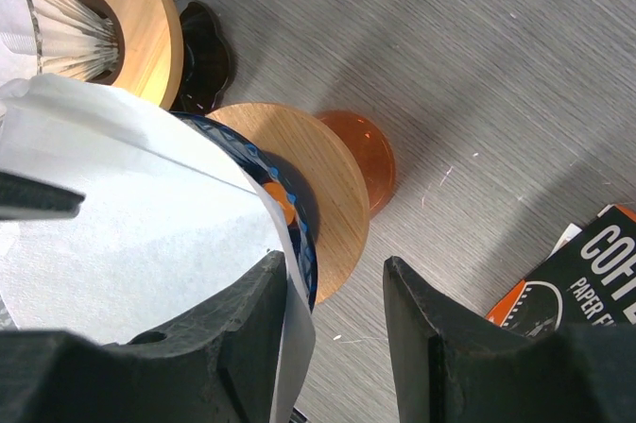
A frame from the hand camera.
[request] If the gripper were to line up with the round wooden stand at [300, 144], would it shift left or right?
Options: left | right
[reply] left
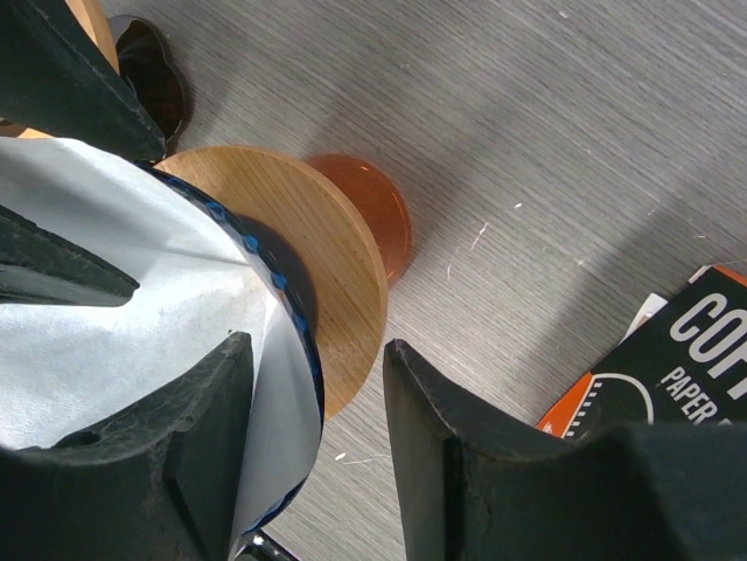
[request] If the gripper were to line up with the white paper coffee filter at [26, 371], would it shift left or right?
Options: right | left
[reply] left
